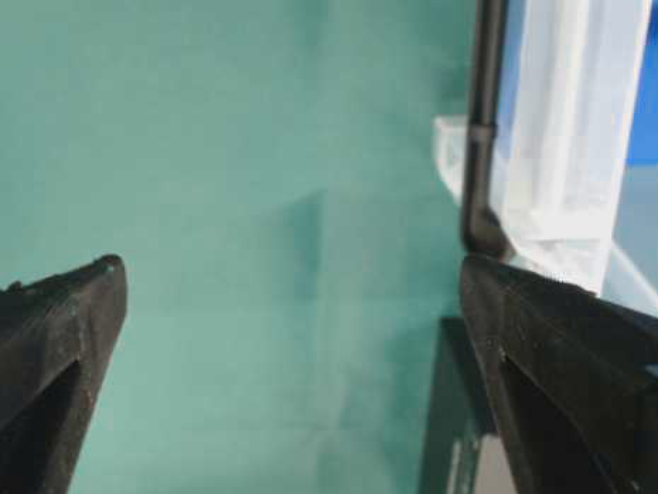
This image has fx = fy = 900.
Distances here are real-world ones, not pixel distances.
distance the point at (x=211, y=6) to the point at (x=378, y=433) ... 23.2cm
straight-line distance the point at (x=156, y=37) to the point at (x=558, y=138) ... 19.0cm
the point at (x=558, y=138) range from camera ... 23.0cm
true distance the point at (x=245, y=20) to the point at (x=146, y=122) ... 6.0cm
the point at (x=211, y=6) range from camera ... 35.6cm
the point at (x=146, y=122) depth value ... 37.5cm
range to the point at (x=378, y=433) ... 46.6cm
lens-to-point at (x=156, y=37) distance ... 36.0cm
